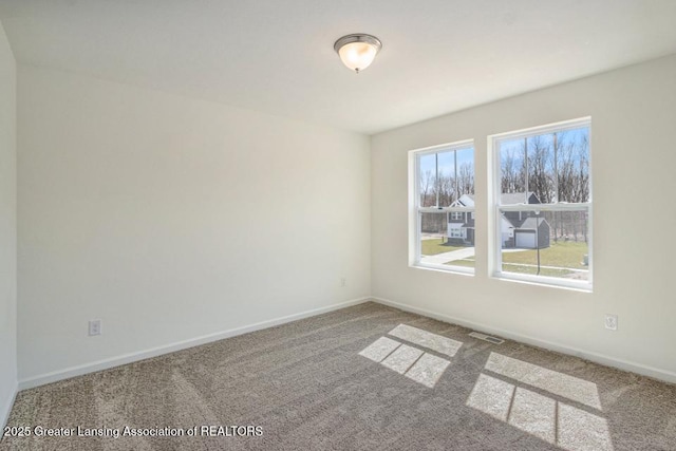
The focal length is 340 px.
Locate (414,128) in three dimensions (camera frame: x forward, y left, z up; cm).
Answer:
(450, -101, 128)

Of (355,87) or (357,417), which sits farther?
(355,87)

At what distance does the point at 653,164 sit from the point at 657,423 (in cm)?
187

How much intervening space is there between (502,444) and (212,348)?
2617mm

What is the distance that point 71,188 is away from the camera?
2.81m

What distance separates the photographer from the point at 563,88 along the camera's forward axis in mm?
3158

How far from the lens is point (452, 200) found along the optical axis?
4324 mm

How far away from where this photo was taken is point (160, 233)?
3.25 m

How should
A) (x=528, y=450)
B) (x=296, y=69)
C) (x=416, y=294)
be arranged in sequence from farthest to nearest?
(x=416, y=294) > (x=296, y=69) > (x=528, y=450)

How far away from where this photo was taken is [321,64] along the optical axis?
273 cm

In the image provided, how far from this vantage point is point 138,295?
313cm

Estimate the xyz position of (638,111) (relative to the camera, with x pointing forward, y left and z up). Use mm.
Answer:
(2758, -2427, 921)

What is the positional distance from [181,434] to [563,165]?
385cm

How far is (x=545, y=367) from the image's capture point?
114 inches

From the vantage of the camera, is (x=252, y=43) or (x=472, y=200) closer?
(x=252, y=43)

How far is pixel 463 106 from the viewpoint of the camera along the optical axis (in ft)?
12.4

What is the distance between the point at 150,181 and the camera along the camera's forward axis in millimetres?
3197

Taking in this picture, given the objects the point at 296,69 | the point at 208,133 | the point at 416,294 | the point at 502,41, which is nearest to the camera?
the point at 502,41

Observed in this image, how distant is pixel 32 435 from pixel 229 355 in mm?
1421

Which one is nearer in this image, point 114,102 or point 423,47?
point 423,47

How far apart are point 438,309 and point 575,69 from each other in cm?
283

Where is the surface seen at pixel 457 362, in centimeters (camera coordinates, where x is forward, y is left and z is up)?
(300, -105, -121)

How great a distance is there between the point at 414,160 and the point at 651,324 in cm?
296
